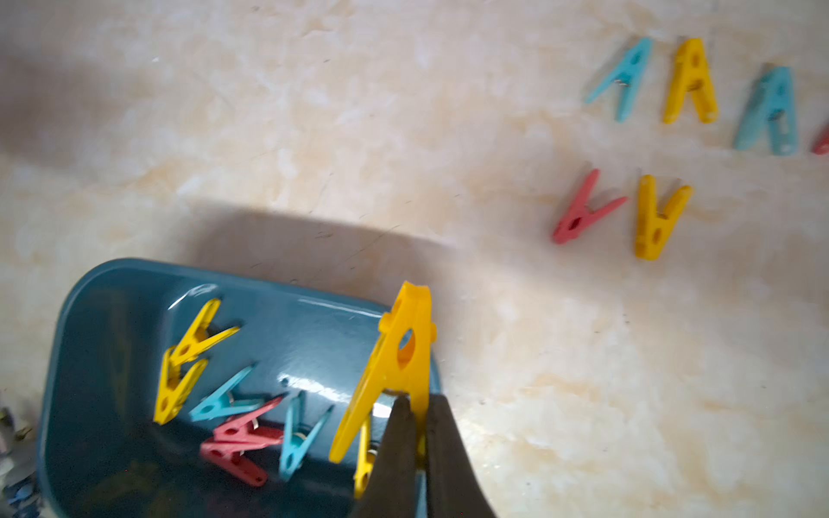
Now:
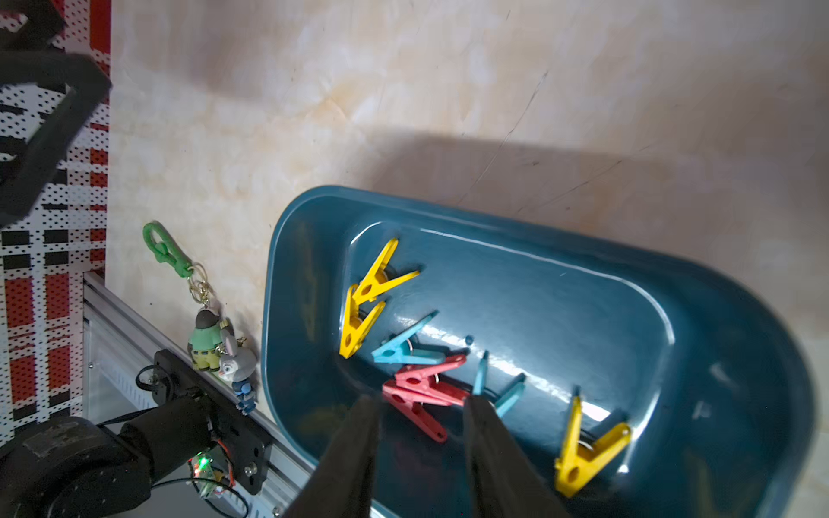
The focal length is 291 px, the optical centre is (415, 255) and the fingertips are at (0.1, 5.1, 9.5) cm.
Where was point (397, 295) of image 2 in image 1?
[219, 351]
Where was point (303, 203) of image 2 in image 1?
[99, 275]
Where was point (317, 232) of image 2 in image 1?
[131, 297]
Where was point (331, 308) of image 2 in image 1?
[147, 374]
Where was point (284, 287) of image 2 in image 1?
[82, 360]
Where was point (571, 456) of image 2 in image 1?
[362, 465]
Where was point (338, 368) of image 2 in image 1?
[153, 436]
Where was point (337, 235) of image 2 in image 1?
[156, 299]
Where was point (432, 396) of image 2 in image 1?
[250, 442]
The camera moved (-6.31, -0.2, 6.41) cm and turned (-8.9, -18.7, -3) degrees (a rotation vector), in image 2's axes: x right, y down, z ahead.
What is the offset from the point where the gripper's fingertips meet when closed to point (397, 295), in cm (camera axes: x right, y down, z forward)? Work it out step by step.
Match in image 1: (219, 351)
Lens distortion: small
Corrected for the turn = (219, 351) rotated by (8.9, 18.7, 3) degrees = (337, 287)
Parallax in x = 337 - 397 = -60 px
Pixels from centre = 337 - 415 = -78 px
Depth = (focal length × move right - pixels from centre × move ahead) / parallax = (291 × (-6.31) - (-78) × 6.41) / (-60) = (-1836.21 - (-499.98)) / (-60) = -1336.23 / (-60) = 22.3 cm
Right of the camera ≈ -1.4 cm
Down from the camera ≈ 2.9 cm
From the fingertips = (right, down, depth) - fingertips = (-1.4, 2.9, 22.3) - (0.1, 5.1, 9.5) = (-1.5, -2.2, 12.8) cm
Would closing now pinch that exact spot? no
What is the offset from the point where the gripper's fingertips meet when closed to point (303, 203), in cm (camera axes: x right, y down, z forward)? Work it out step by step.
Match in image 1: (99, 275)
Lens distortion: small
Corrected for the turn = (99, 275) rotated by (8.9, 18.7, 3) degrees = (256, 219)
Parallax in x = 256 - 303 = -47 px
Pixels from centre = 256 - 415 = -159 px
Depth = (focal length × move right - pixels from centre × move ahead) / parallax = (291 × (-6.31) - (-159) × 6.41) / (-47) = (-1836.21 - (-1019.19)) / (-47) = -817.02 / (-47) = 17.4 cm
Right of the camera ≈ -6.7 cm
Down from the camera ≈ -2.9 cm
From the fingertips = (right, down, depth) - fingertips = (-6.7, -2.9, 17.4) - (0.1, 5.1, 9.5) = (-6.8, -8.0, 7.9) cm
Would closing now pinch that exact spot? no
